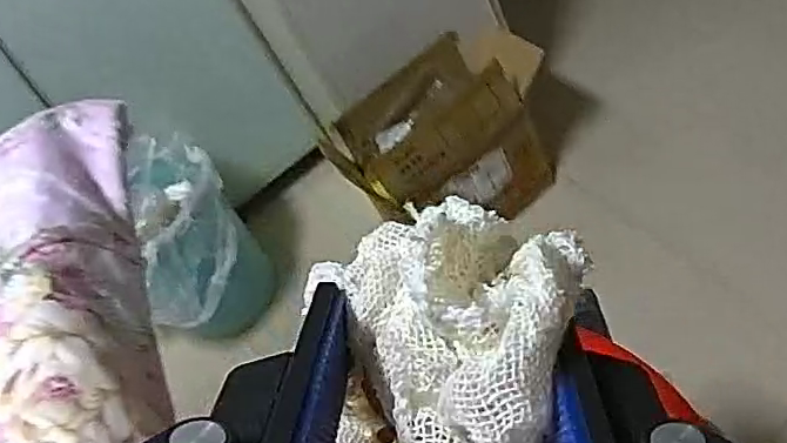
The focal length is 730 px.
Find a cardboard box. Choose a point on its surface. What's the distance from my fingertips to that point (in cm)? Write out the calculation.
Where the fingertips would meet: at (443, 331), depth: about 12.9 cm
Cardboard box: at (446, 129), depth: about 103.8 cm
Forward = object depth - fingertip depth = 103.8 - 12.9 = 90.9 cm
Right of the fingertips: about 1.2 cm
Down from the fingertips: about -3.9 cm
Distance = sqrt(forward^2 + right^2 + down^2) = sqrt(90.9^2 + 1.2^2 + (-3.9)^2) = 91.0 cm
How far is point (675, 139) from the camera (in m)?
1.156
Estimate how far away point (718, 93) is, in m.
1.191
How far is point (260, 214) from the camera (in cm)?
142.2
